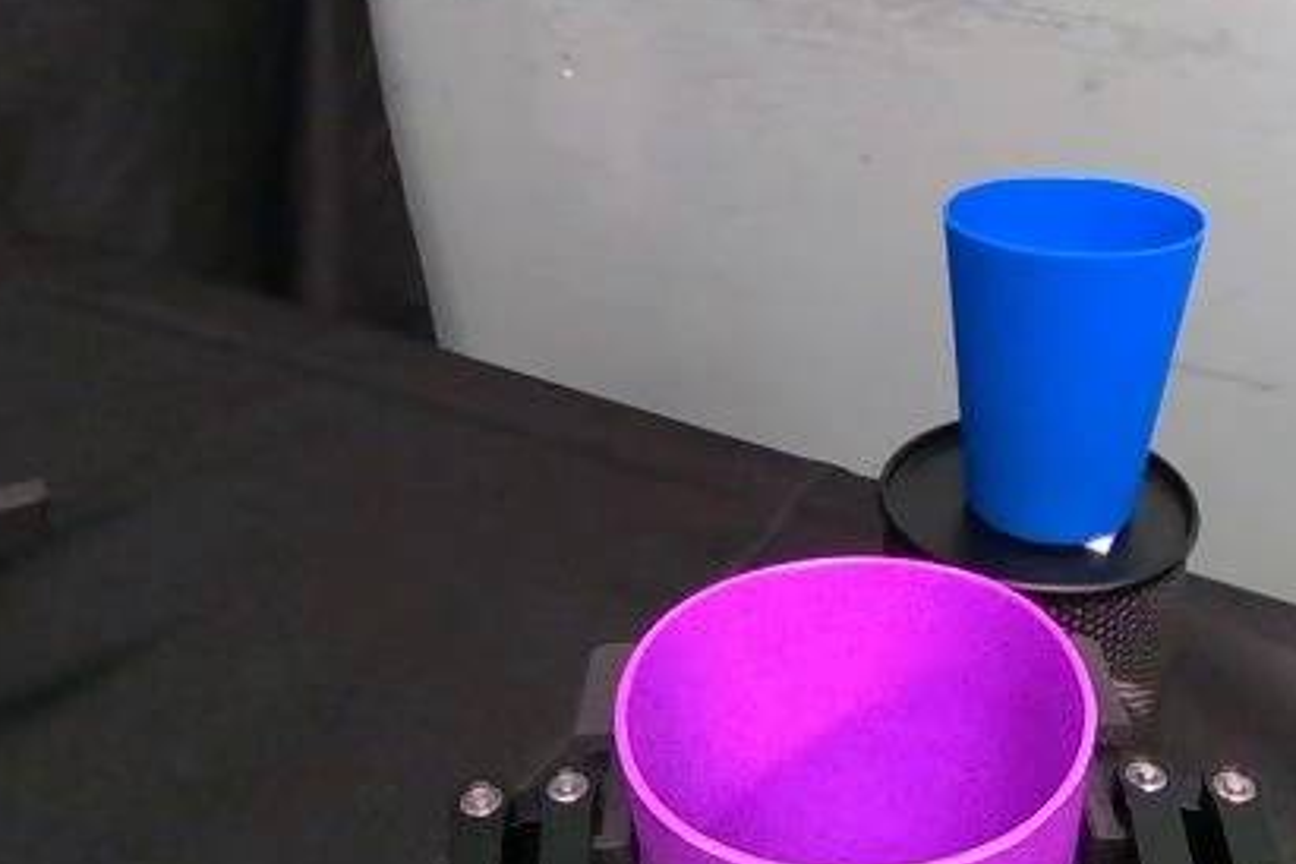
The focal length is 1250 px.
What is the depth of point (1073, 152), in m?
0.72
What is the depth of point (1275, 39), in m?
0.63
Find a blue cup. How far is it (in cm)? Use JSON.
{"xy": [1067, 266], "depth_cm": 27.9}
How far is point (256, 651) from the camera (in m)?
0.43
